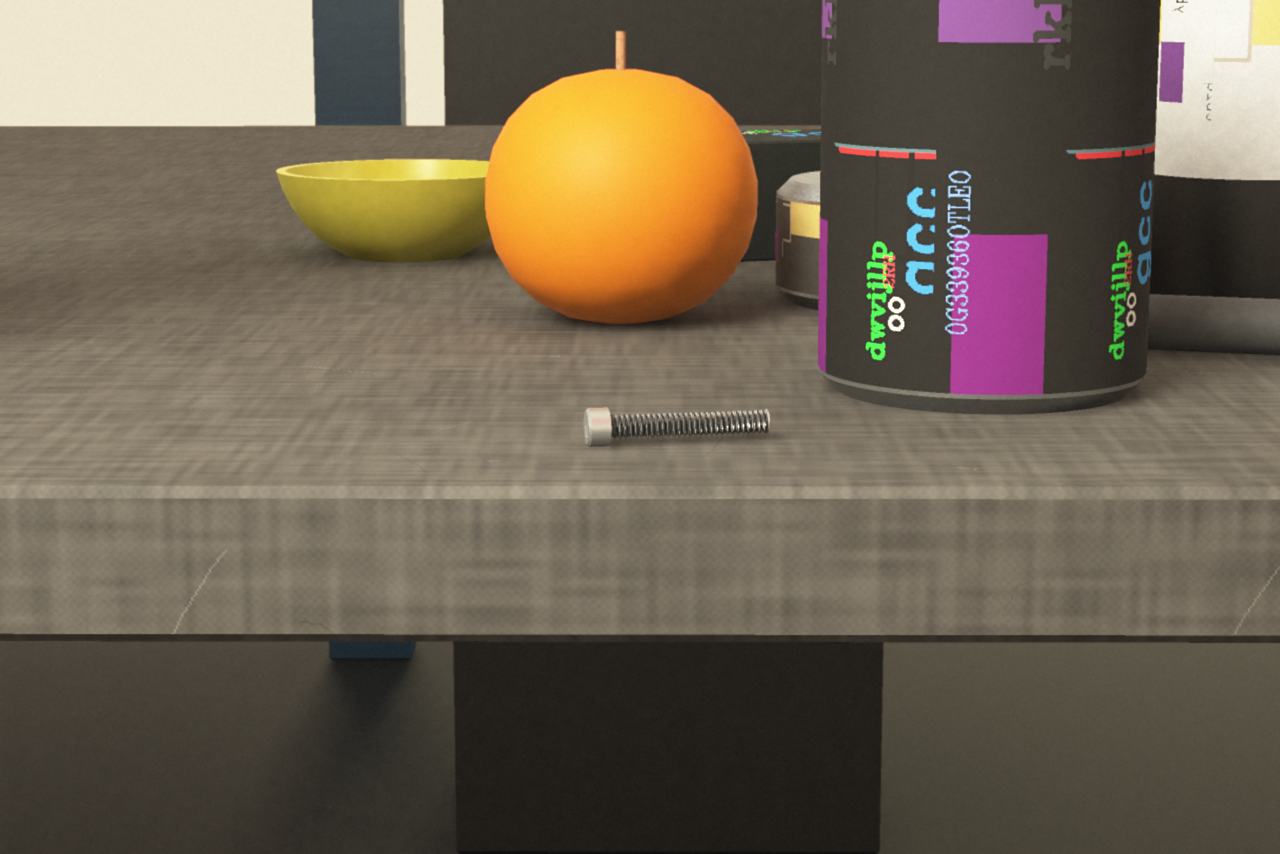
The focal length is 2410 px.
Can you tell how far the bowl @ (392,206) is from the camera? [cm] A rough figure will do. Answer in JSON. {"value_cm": 76}
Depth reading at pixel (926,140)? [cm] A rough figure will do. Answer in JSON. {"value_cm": 51}
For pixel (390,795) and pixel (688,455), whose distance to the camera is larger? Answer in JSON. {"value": "pixel (390,795)"}
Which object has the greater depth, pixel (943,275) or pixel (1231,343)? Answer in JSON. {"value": "pixel (1231,343)"}
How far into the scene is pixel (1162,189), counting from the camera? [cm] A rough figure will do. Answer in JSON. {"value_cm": 64}
